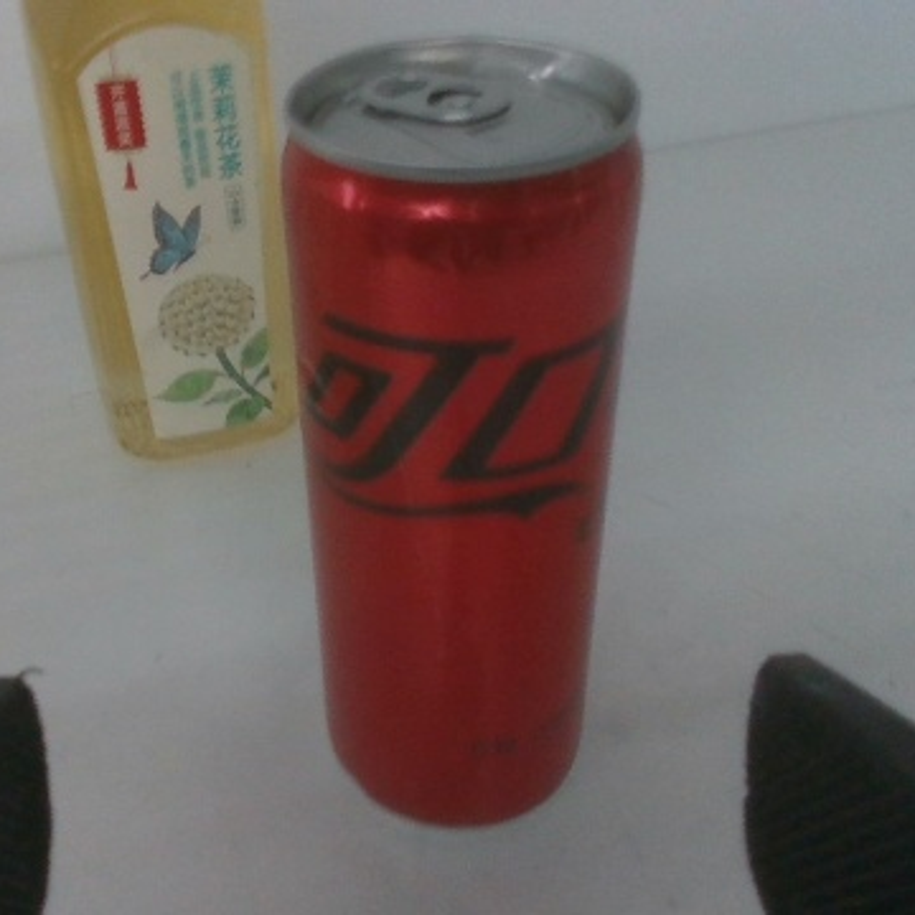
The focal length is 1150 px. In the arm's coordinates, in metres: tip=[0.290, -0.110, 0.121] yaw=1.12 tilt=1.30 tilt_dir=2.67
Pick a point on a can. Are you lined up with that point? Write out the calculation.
Can: pixel (463, 418)
Where the gripper would land if lowered straight down: below the image
Error right in the image ≈ 0.013 m
Error up in the image ≈ 0.067 m
Image right, in the arm's axes = (cos(yaw), sin(yaw)) = (cos(1.12), sin(1.12)) = (0.436, 0.900)
Image up, in the arm's axes = (-sin(yaw), cos(yaw)) = (-0.900, 0.436)
Move = error right × image right + error up × image up = 0.013 × (0.436, 0.900) + 0.067 × (-0.900, 0.436) = (-0.055, 0.041) m
Target = tip + move = (0.290, -0.110) + (-0.055, 0.041) = (0.235, -0.069) m
Length of the move = √((-0.055)² + 0.041²) = 0.069 m
Lined up (within 0.02 m)? 0.069 ≥ 0.02, so no
